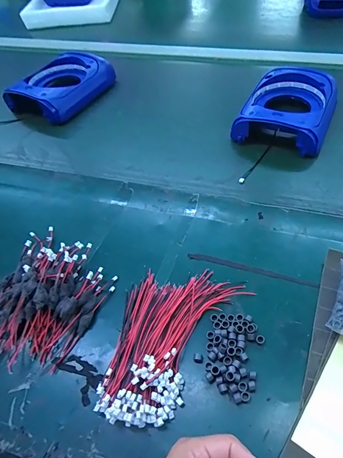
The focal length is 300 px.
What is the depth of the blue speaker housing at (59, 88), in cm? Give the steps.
Edges: (15, 114), (103, 58)
True span ~ 25.8 cm
Apparent span = sqrt((103 - 15)**2 + (114 - 58)**2) = 104 px
Depth = focal length * true span / apparent span = 300 * 25.8 / 104 = 74.4 cm
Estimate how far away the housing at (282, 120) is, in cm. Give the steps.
Edges: (246, 100), (332, 118)
True span ~ 17.2 cm
Apparent span = sqrt((332 - 246)**2 + (118 - 100)**2) = 88 px
Depth = focal length * true span / apparent span = 300 * 17.2 / 88 = 58.6 cm
